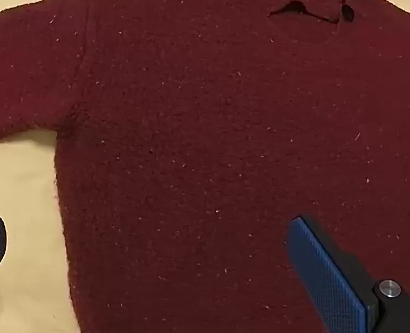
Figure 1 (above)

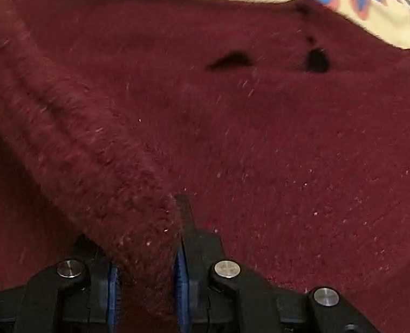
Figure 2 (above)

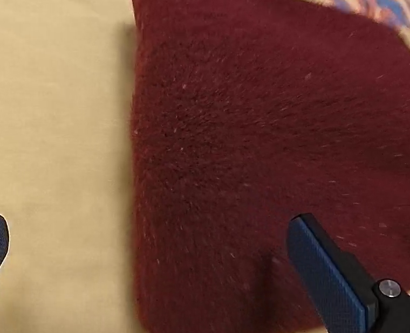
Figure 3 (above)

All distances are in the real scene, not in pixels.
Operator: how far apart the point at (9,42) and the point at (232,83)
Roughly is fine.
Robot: 18 cm
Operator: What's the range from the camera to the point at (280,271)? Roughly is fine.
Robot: 15 cm
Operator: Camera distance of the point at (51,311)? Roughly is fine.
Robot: 17 cm
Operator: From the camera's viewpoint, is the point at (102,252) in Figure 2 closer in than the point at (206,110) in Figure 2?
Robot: yes
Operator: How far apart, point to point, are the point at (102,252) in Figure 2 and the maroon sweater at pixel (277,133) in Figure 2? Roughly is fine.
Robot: 12 cm
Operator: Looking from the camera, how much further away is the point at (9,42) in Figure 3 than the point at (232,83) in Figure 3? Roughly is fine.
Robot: 5 cm
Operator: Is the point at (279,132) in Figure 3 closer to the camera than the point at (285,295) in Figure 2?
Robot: no
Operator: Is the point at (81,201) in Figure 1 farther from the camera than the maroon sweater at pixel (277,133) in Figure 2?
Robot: yes
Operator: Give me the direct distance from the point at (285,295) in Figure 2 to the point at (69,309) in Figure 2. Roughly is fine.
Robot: 5 cm
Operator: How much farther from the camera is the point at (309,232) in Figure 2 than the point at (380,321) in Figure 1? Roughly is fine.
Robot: 10 cm
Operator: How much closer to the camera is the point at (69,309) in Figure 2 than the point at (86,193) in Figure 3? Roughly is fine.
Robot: 13 cm
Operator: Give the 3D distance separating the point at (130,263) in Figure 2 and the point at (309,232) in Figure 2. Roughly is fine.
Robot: 11 cm
